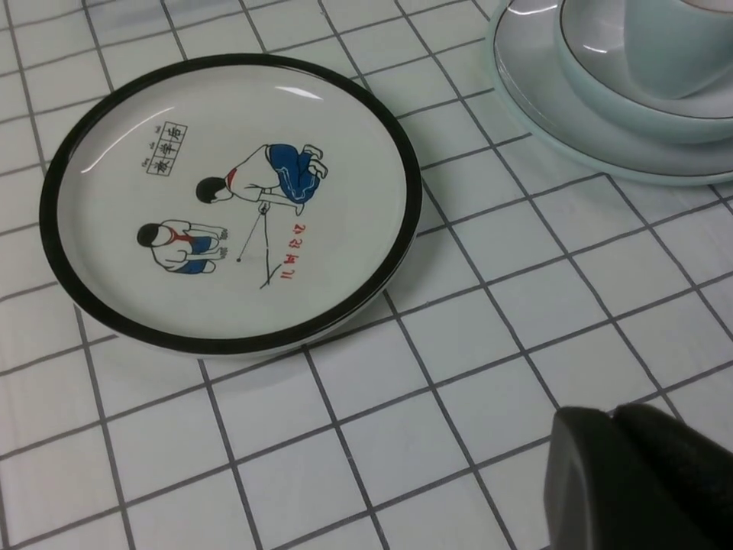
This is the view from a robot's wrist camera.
Camera-to-point at column 637, row 438 range?
Maybe 10.3cm.
Give me the depth of the point at column 492, row 259.
It's 34.9cm away.
Estimate depth: the point at column 563, row 253.
35.3cm, roughly.
For this image, is the point at column 185, row 448 less than 70cm away from the camera?
yes
